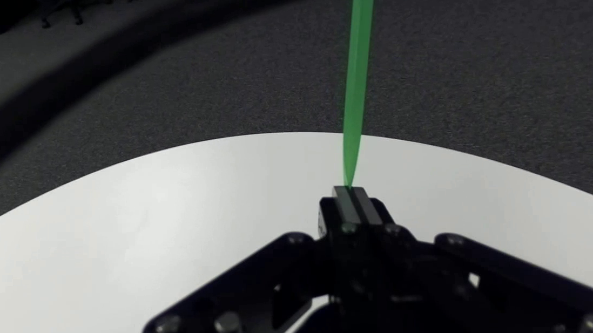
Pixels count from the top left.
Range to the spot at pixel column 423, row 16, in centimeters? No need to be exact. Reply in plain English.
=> The spot at pixel column 423, row 16 has a depth from the camera of 215 centimeters.
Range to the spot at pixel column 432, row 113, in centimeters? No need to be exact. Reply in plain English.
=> The spot at pixel column 432, row 113 has a depth from the camera of 160 centimeters.
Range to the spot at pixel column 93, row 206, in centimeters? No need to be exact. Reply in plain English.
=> The spot at pixel column 93, row 206 has a depth from the camera of 50 centimeters.
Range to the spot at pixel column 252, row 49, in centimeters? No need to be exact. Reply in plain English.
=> The spot at pixel column 252, row 49 has a depth from the camera of 219 centimeters.
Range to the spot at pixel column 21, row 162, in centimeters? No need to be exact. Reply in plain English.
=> The spot at pixel column 21, row 162 has a depth from the camera of 180 centimeters.
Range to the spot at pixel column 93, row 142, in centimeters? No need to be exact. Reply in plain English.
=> The spot at pixel column 93, row 142 has a depth from the camera of 182 centimeters.
